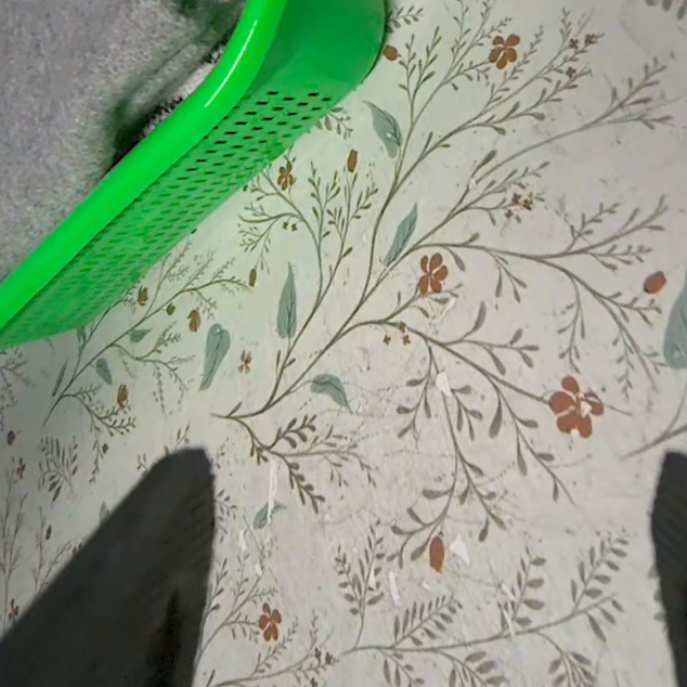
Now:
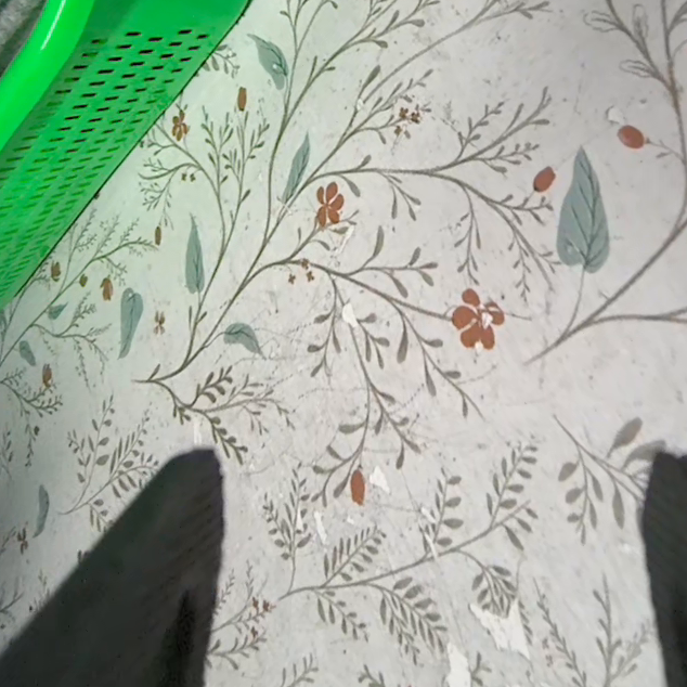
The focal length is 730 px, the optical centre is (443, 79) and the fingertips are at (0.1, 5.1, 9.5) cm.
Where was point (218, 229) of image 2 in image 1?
[315, 280]
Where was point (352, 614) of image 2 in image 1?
[419, 680]
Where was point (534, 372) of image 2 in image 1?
[630, 466]
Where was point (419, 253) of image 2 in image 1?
[521, 334]
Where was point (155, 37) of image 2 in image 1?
[289, 97]
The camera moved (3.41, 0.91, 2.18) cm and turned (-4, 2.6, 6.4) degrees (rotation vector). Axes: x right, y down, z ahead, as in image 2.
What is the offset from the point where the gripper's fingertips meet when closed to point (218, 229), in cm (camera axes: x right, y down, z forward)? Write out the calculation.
Same point in image 1: (315, 280)
Lens distortion: small
Without the rotation = (315, 280) rotated by (4, -2.6, -6.4) degrees = (303, 242)
Parallax in x = 303 - 218 = 85 px
Pixels from centre = 303 - 443 = -140 px
Depth = (focal length * move right - pixels from centre * move ahead) / parallax = (730 * 3.41 - (-140) * 2.18) / 85 = (2489.3 - (-305.2)) / 85 = 2794.5 / 85 = 32.9 cm
Right of the camera ≈ -10.1 cm
Down from the camera ≈ 6.3 cm
Offset = (right, down, depth) - fingertips = (-10.1, 6.3, 32.9) - (0.1, 5.1, 9.5) = (-10.2, 1.2, 23.4) cm
Would closing now pinch that exact spot? no
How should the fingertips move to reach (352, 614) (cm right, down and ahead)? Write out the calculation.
Same point in image 1: (419, 680)
Lens distortion: small
Without the rotation = (419, 680) rotated by (4, -2.6, -6.4) degrees = (449, 600)
Parallax in x = 449 - 352 = 97 px
Pixels from centre = 449 - 443 = 6 px
Depth = (focal length * move right - pixels from centre * move ahead) / parallax = (730 * 3.41 - 6 * 2.18) / 97 = (2489.3 - 13.08) / 97 = 2476.22 / 97 = 25.5 cm
Right of the camera ≈ -3.2 cm
Down from the camera ≈ 17.5 cm
Offset = (right, down, depth) - fingertips = (-3.2, 17.5, 25.5) - (0.1, 5.1, 9.5) = (-3.3, 12.4, 16.0) cm
Would closing now pinch that exact spot? no
